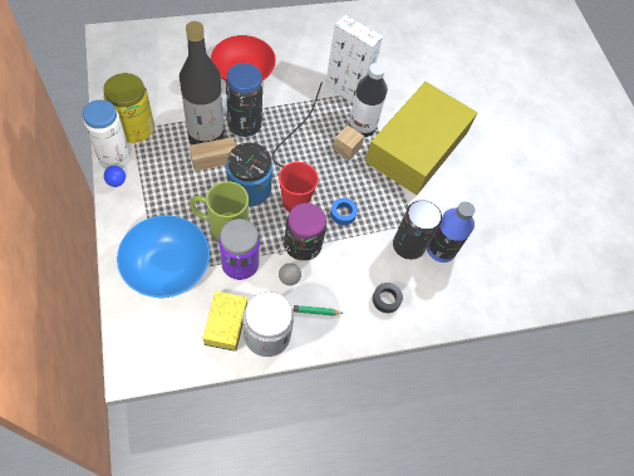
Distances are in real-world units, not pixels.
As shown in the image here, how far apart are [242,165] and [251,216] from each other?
0.383 feet

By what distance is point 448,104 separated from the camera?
128.3cm

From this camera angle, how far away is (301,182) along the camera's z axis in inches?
47.28

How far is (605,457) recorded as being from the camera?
1.816 metres

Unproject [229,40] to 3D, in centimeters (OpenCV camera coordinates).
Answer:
(-20.0, -44.7, 136.4)

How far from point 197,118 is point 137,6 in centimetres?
161.4

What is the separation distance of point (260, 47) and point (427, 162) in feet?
1.576

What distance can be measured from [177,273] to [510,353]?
48.94 inches

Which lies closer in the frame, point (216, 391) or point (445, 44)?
point (445, 44)

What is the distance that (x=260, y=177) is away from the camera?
1.125 meters

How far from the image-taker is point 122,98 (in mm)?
1142

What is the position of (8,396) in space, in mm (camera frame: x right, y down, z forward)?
(-505, 259, 957)

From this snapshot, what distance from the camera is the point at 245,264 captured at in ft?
3.497

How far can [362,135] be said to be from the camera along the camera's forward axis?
126.0 cm

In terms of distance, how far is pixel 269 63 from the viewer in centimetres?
136.2

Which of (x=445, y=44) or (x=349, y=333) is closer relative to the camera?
(x=349, y=333)

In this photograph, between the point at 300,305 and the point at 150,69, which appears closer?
the point at 300,305
